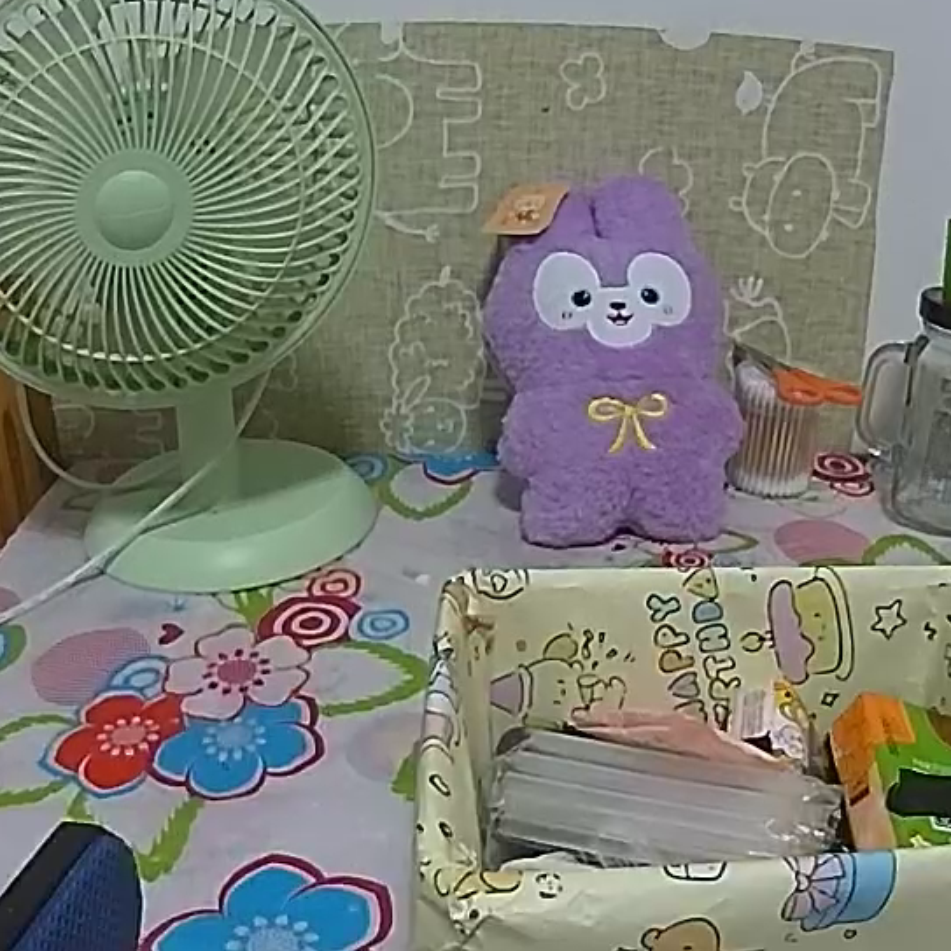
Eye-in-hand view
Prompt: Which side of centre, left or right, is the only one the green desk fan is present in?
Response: left

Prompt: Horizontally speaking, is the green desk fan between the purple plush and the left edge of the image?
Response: yes

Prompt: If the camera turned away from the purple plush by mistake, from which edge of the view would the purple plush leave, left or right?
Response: right

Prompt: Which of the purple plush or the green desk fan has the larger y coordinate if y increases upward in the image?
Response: the green desk fan

